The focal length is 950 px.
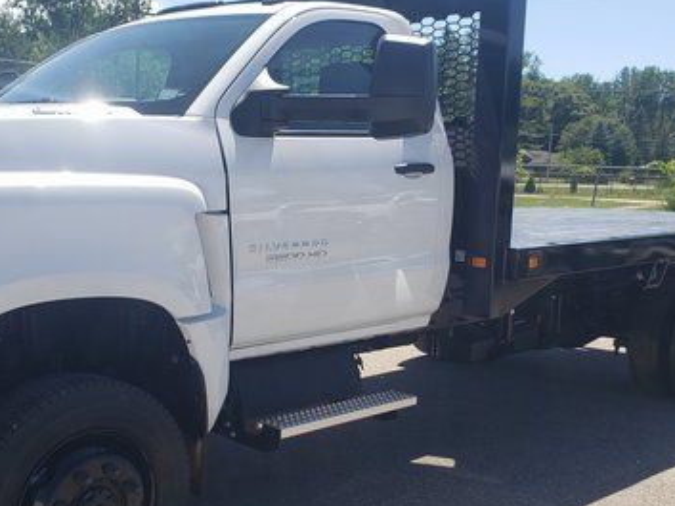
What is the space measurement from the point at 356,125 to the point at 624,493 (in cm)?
236

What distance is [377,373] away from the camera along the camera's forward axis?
736 cm

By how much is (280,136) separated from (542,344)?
3019 millimetres

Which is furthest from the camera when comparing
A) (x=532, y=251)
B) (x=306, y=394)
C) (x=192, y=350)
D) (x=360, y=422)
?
(x=360, y=422)

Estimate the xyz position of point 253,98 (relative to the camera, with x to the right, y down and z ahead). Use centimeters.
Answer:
(-34, -61, 380)

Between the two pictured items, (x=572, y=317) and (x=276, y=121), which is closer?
(x=276, y=121)

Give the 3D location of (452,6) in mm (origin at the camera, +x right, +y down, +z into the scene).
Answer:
(562, -1217, 4880)

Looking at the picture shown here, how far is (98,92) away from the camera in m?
4.16

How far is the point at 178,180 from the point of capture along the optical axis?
3.50 meters

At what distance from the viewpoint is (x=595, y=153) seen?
80650 millimetres

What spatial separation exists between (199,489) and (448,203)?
6.08 feet

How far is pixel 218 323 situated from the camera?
3605 millimetres

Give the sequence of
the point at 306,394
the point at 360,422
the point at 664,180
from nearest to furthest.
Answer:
the point at 306,394 < the point at 360,422 < the point at 664,180

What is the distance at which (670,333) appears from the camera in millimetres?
6821

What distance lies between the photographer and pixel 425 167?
450cm

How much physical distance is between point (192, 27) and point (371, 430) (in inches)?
111

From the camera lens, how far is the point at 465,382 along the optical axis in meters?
7.36

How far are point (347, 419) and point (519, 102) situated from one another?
1.77 meters

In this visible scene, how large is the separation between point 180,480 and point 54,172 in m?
1.21

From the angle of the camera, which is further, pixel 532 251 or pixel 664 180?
pixel 664 180

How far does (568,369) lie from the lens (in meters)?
8.07

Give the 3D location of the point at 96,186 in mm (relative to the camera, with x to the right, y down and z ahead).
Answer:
(-820, -228, 3205)
